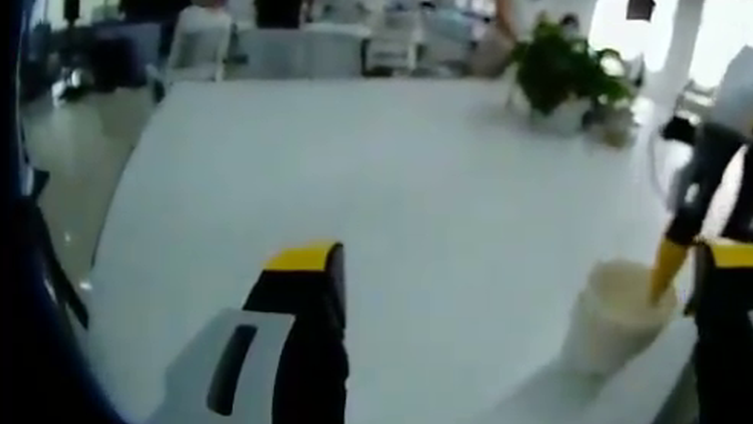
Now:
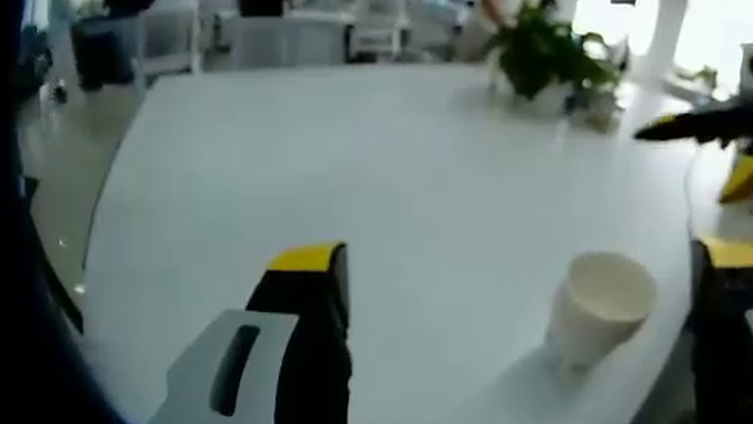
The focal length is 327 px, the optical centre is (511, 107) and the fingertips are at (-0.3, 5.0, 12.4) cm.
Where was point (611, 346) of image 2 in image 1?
[629, 355]
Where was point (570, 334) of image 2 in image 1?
[588, 344]
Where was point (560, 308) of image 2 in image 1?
[579, 318]
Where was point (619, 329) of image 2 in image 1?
[637, 338]
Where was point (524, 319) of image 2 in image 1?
[541, 330]
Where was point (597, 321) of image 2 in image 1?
[616, 330]
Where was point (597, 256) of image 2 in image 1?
[615, 265]
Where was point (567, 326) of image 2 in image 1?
[585, 336]
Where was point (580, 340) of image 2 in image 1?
[599, 349]
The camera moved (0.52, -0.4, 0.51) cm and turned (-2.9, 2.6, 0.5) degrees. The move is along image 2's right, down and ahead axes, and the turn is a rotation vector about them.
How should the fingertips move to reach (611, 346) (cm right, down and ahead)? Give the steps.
In image 1: (629, 355)
Lens distortion: too large to triangulate
Depth ≈ 17.9 cm
Right of the camera ≈ 7.1 cm
Down from the camera ≈ 17.1 cm
From the fingertips = (right, down, depth) − fingertips = (7.1, 17.1, 17.9) − (-0.3, 5.0, 12.4) = (7.4, 12.1, 5.5) cm
Between the fingers? no
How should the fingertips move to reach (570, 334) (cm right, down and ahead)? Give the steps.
In image 1: (588, 344)
Lens distortion: too large to triangulate
Depth ≈ 18.6 cm
Right of the camera ≈ 4.1 cm
Down from the camera ≈ 15.9 cm
From the fingertips = (right, down, depth) − fingertips = (4.1, 15.9, 18.6) − (-0.3, 5.0, 12.4) = (4.4, 10.9, 6.2) cm
Between the fingers? no
